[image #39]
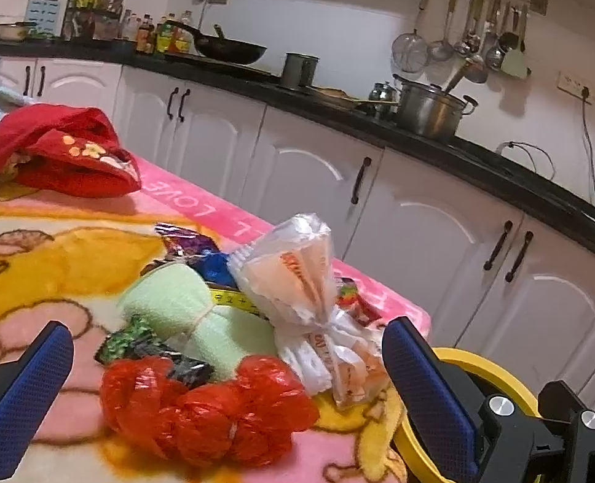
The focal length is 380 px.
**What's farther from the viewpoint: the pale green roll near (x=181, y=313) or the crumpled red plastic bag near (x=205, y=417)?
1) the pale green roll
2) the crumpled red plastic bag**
1

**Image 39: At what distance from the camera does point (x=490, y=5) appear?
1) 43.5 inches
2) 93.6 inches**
1

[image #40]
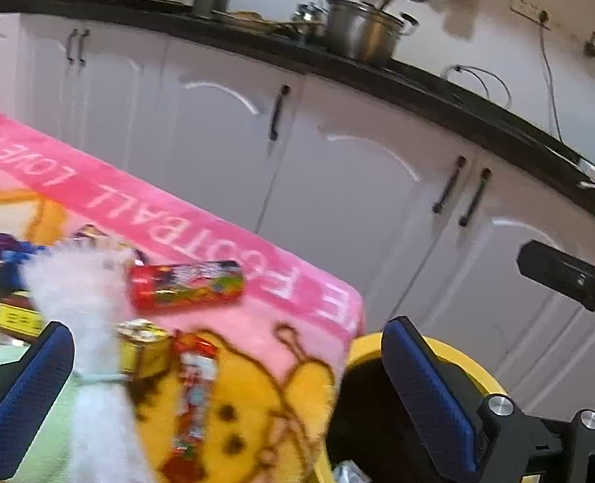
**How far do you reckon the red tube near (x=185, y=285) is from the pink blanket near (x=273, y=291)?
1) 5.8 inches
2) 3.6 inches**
2

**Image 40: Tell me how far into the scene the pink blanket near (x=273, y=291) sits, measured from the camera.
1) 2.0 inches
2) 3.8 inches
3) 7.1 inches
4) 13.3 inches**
4

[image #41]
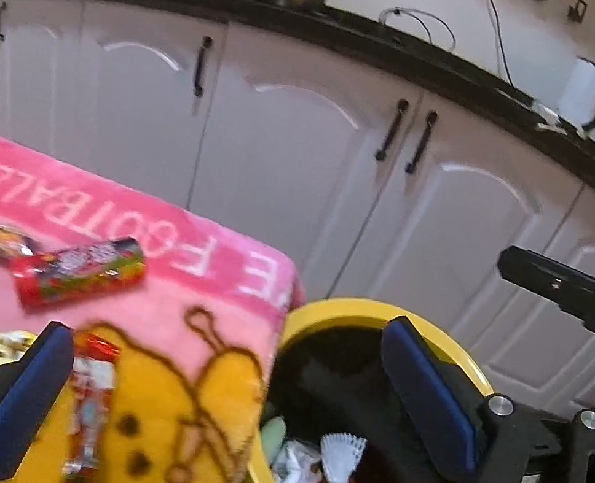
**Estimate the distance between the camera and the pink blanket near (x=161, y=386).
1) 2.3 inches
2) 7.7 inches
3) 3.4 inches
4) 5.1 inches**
2

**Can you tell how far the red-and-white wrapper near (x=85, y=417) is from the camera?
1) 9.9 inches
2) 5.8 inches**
2

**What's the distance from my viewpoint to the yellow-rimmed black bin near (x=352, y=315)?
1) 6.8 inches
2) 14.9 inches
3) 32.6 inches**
2

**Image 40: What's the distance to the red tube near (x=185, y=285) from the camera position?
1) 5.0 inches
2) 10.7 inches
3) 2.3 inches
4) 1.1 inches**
2

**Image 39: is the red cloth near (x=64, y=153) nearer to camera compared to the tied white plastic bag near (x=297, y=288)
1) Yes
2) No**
2

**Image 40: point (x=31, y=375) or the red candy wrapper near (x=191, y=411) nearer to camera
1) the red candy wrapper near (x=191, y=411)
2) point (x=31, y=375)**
2

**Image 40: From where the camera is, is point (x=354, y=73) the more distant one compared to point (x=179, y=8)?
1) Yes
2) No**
2

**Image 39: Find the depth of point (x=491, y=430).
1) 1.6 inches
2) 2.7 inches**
2

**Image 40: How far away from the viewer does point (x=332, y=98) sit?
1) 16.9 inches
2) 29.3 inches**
2

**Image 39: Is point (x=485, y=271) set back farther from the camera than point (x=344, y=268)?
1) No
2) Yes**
2

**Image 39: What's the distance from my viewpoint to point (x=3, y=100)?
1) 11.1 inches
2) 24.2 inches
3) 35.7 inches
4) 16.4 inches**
4

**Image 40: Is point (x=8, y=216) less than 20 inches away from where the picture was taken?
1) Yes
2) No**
1

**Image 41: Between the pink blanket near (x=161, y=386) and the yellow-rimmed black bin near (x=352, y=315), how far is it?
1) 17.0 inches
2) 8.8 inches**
2

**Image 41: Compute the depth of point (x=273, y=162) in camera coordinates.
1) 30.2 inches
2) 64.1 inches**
1

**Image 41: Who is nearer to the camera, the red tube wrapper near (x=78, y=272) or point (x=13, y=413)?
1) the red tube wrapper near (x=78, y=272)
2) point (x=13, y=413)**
2

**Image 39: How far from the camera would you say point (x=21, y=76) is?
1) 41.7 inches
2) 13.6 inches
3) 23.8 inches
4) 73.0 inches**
1

